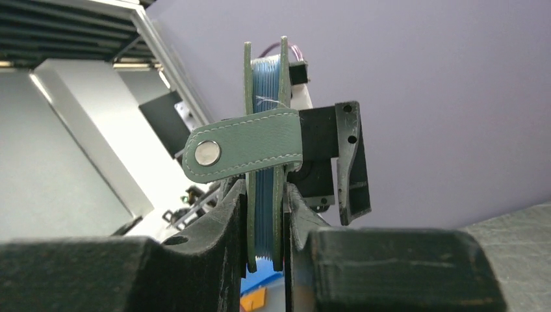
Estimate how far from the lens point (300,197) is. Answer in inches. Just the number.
4.6
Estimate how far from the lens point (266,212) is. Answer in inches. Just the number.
4.6
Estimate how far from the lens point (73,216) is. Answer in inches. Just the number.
89.1
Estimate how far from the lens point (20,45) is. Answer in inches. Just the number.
87.0
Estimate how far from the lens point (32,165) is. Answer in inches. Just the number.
86.8
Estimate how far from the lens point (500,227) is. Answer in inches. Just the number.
26.0
